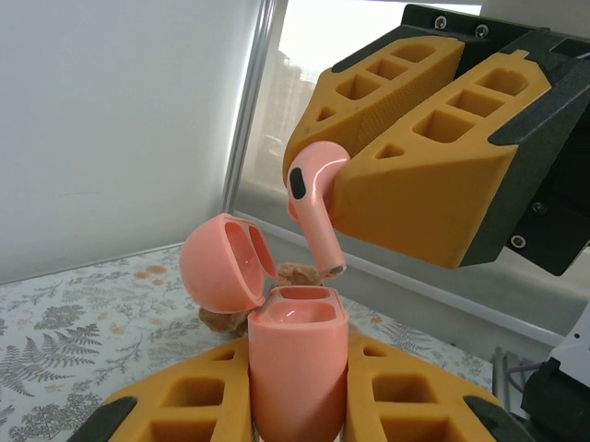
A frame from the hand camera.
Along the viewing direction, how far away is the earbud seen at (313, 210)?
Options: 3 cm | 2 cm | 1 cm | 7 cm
7 cm
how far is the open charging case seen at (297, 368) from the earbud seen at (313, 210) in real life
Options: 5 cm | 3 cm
3 cm
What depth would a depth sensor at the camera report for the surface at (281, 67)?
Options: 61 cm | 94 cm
94 cm
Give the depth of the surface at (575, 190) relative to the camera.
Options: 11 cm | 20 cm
11 cm
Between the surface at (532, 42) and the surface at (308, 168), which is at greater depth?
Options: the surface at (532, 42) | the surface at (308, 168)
the surface at (532, 42)
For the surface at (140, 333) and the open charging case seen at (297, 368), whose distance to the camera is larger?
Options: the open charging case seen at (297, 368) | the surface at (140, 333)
the surface at (140, 333)
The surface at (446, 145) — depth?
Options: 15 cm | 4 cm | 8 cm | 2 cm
8 cm
